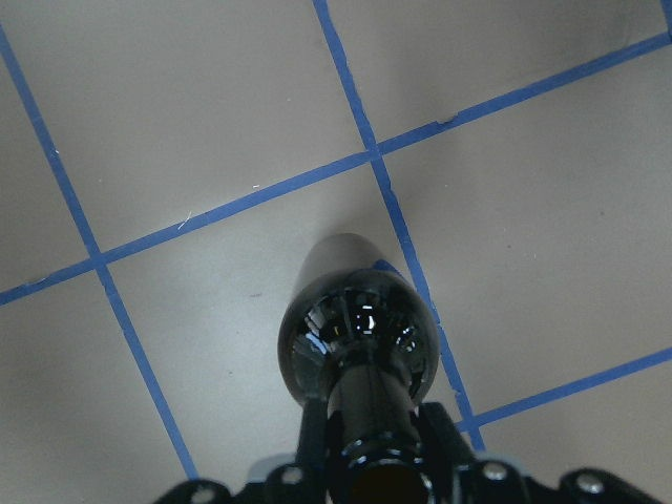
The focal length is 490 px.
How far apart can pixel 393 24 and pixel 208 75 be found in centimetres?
14.6

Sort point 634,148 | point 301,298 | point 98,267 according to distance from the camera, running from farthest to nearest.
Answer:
1. point 98,267
2. point 634,148
3. point 301,298

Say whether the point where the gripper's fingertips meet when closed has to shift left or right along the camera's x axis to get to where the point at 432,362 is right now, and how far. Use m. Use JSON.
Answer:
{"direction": "right", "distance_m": 0.028}

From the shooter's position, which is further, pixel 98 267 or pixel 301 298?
pixel 98 267

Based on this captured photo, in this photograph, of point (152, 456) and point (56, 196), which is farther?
point (152, 456)

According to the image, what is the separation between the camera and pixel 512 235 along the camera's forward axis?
0.385 m

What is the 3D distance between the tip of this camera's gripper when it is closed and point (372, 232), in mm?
239

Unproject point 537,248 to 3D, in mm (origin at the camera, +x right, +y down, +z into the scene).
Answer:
(155, 0, 386)

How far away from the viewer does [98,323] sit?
405 mm

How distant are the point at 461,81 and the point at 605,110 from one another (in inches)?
4.43

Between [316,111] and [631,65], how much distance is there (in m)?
0.241

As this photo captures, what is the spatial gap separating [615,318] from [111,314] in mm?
414

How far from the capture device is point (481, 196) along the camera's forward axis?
0.382m

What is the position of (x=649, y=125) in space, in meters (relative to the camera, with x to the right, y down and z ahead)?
(0.236, -0.095, 0.371)

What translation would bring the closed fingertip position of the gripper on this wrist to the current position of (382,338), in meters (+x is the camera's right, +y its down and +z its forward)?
(0.005, -0.024, 0.034)

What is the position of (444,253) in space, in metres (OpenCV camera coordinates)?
(0.082, 0.004, 0.389)

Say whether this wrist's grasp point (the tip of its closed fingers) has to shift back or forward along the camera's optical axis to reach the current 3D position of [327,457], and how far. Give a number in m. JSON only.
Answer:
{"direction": "back", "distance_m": 0.038}

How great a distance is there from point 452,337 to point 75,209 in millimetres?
324

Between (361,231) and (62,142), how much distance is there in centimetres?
24.9

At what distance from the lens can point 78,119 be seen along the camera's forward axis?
382 millimetres

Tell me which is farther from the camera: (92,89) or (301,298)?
(92,89)

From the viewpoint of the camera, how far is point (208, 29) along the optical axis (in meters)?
0.370

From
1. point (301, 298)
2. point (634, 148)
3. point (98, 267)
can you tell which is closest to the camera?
point (301, 298)

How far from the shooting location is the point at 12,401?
1.369 ft

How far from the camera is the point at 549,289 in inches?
15.37

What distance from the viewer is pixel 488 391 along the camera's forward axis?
0.404 metres

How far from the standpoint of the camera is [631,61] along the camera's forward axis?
365mm
